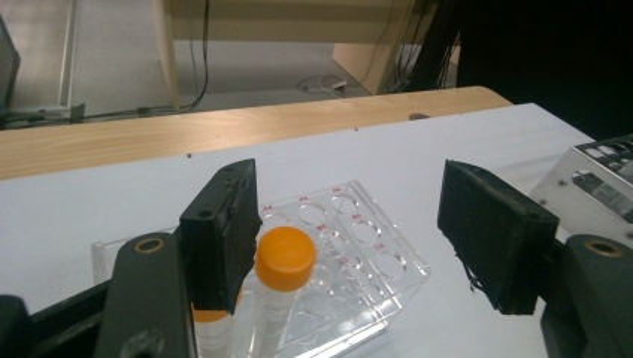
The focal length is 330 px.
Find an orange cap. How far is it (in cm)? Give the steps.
Position in the image: (287, 251)
Opposite edges: (285, 227), (285, 291)
Span in pixels = 291 − 227 = 64 px
True span ≈ 2.2 cm
Distance from the camera = focal length × true span / span in pixels = 330 × 2.2 / 64 = 11.3 cm
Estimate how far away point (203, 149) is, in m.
0.355
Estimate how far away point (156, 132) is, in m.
0.362
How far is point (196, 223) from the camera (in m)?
0.071
